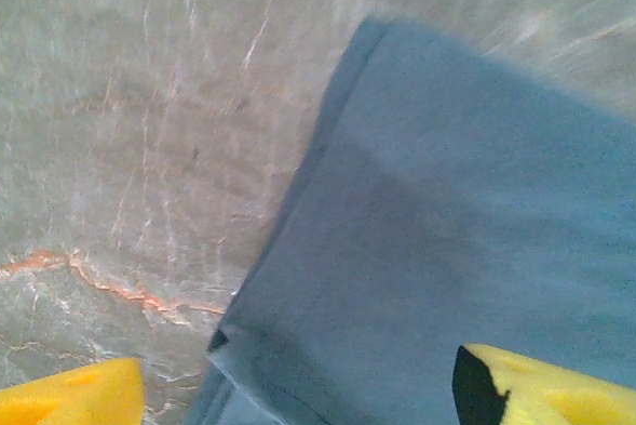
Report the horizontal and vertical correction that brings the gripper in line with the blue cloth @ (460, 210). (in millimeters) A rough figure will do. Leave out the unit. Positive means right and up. (48, 18)
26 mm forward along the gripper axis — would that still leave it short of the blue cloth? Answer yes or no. yes
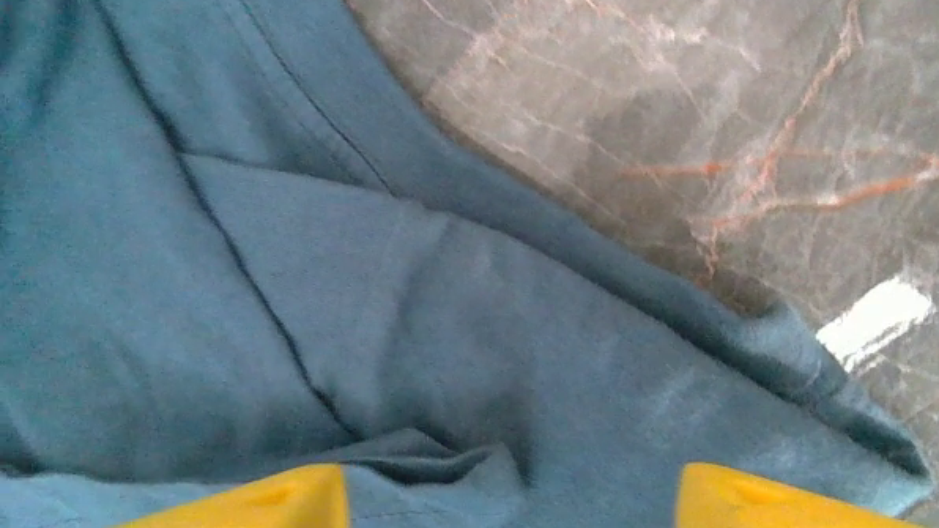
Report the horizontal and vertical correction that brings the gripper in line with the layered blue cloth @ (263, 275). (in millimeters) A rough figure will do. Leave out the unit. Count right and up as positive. (-58, 7)
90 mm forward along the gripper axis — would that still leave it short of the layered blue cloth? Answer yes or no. no
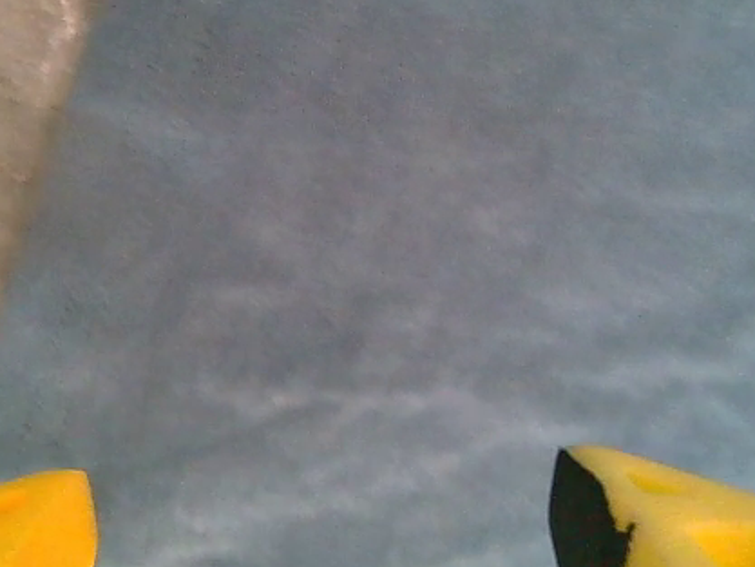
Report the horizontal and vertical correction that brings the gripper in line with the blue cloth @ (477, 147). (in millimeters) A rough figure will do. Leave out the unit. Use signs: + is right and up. (31, 24)
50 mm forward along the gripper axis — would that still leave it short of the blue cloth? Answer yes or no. yes
